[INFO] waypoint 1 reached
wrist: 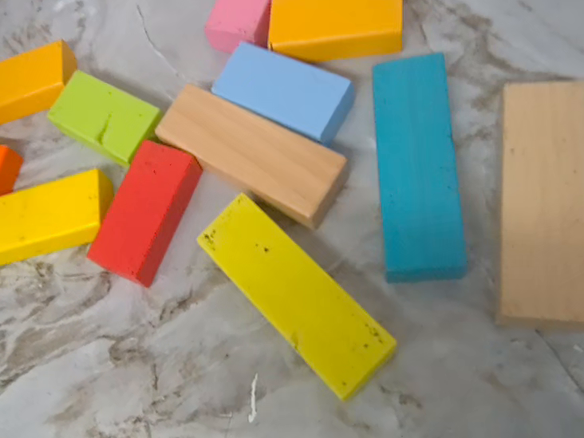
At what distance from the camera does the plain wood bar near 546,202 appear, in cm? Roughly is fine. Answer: 21 cm
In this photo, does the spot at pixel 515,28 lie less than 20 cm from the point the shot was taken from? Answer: nope
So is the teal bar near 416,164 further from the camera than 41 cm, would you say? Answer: nope
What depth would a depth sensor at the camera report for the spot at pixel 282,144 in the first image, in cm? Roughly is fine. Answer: 24 cm
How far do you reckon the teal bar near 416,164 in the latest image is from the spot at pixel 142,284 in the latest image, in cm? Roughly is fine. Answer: 13 cm
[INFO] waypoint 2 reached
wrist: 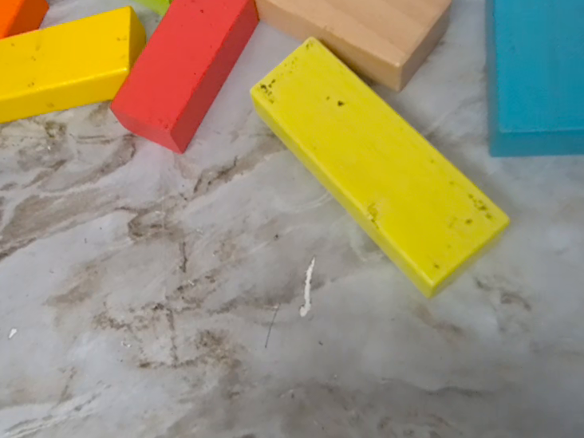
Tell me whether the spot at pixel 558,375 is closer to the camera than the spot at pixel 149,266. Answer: yep
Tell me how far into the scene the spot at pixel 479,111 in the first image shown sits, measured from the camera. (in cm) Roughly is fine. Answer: 25 cm
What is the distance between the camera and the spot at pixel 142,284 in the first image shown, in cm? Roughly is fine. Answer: 24 cm
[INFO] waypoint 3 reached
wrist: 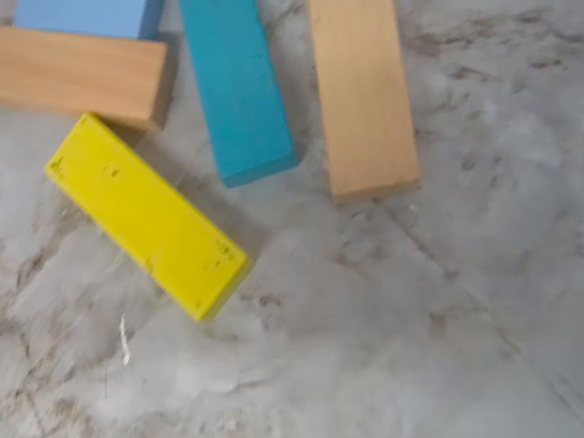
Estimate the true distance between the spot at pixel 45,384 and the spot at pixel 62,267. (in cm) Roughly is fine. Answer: 5 cm
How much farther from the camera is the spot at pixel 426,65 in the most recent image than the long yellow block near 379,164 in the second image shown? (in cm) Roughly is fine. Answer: 4 cm
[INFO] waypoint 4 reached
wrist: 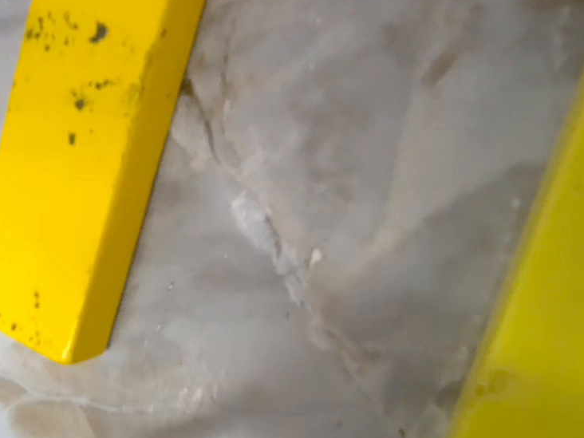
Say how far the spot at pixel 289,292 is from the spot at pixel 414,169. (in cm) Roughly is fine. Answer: 3 cm
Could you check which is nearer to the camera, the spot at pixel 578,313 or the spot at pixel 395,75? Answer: the spot at pixel 578,313
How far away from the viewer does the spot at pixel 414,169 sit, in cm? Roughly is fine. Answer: 10 cm
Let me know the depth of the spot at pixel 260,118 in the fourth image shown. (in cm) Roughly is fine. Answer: 11 cm
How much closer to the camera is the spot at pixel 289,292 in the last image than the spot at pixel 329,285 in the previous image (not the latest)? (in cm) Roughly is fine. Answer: 9 cm
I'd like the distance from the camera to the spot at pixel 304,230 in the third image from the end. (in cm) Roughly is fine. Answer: 19 cm
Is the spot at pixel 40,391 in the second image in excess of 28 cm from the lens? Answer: nope
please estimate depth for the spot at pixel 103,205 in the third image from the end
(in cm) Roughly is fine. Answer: 20 cm
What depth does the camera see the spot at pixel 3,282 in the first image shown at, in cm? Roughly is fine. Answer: 26 cm
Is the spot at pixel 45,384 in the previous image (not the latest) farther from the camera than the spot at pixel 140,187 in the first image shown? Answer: nope
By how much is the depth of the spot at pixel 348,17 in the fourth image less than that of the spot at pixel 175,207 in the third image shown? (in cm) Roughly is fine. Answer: 9 cm
